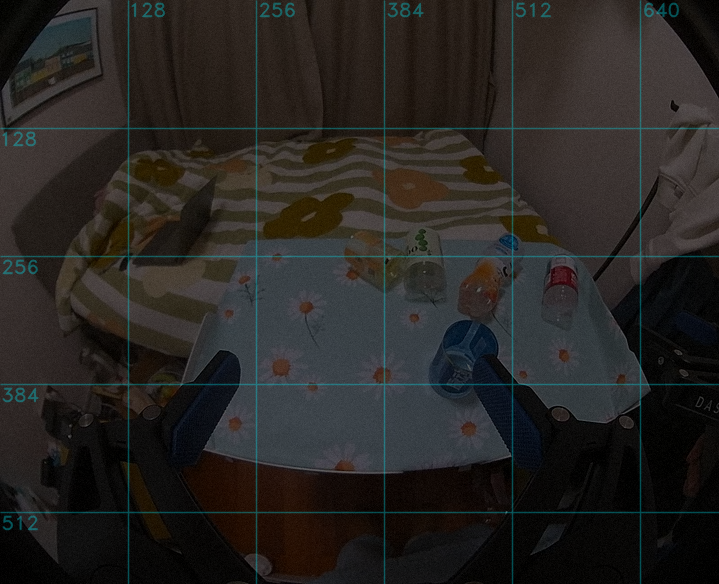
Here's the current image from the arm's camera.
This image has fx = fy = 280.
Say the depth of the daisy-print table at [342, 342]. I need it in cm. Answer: About 37.3 cm.
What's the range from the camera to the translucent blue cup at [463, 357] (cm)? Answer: About 26.5 cm.
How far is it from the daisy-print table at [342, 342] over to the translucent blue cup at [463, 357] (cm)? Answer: About 17.0 cm.
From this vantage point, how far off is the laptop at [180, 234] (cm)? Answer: About 69.2 cm.
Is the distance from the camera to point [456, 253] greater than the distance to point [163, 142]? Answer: No.
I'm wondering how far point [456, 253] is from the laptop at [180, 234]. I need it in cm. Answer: About 73.8 cm.
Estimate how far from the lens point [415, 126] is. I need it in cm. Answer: About 150.5 cm.
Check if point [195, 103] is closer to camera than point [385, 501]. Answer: No.
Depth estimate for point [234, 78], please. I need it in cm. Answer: About 112.1 cm.
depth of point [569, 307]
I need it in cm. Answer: About 35.4 cm.
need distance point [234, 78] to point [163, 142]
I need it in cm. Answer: About 63.0 cm.
